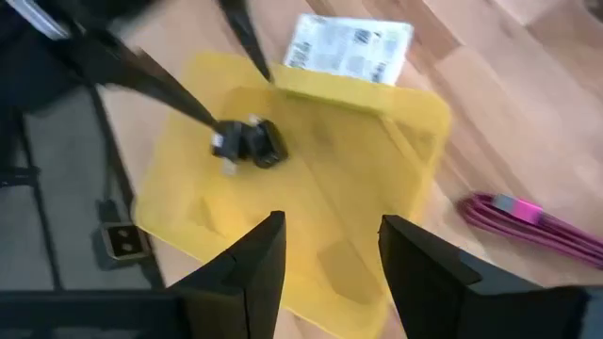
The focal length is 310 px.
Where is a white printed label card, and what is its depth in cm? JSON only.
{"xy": [342, 46], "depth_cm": 30.6}
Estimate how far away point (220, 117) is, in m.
0.363
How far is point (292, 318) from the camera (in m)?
0.302
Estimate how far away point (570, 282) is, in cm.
22.7
